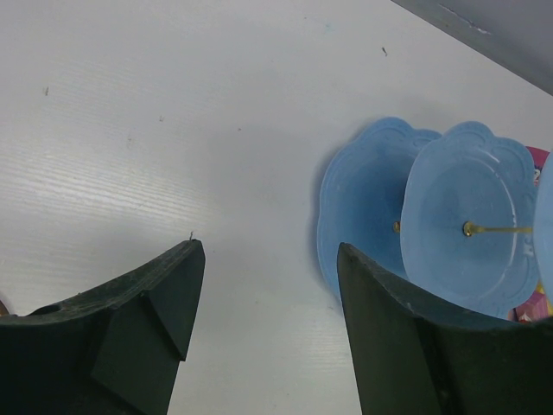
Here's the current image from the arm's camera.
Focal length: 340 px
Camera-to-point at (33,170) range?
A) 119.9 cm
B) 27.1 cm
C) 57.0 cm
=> B) 27.1 cm
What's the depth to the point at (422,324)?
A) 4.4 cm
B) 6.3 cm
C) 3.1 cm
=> B) 6.3 cm
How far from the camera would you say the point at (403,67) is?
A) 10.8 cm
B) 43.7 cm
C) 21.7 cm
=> B) 43.7 cm
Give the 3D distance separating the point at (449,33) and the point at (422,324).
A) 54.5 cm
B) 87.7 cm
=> A) 54.5 cm
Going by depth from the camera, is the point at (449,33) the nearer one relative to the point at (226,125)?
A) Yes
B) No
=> B) No
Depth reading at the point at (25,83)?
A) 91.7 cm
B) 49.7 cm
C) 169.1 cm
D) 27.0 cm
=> D) 27.0 cm
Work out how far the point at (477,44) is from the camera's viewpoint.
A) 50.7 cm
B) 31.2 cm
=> A) 50.7 cm
